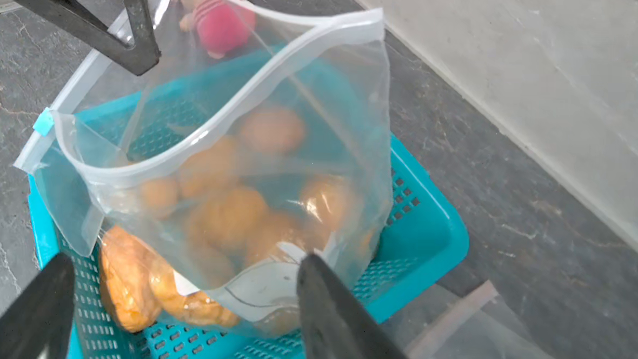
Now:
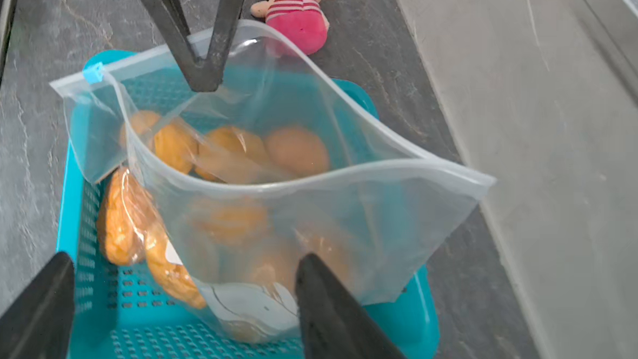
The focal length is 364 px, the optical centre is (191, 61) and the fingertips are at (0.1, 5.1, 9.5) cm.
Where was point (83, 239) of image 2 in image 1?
[93, 322]
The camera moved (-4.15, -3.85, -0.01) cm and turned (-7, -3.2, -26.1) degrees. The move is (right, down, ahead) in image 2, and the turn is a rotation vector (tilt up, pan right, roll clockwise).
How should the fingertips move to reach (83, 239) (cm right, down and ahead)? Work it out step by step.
In image 1: (93, 322)
Lens distortion: small, but non-square pixels can throw off triangulation
Depth by eye ≈ 30.4 cm
Right of the camera ≈ -9.0 cm
Down from the camera ≈ 13.9 cm
From the fingertips = (right, down, depth) - fingertips = (-9.0, 13.9, 30.4) - (0.1, 5.1, 9.5) = (-9.1, 8.8, 20.9) cm
If I closed now, would that point be between the fingertips? no
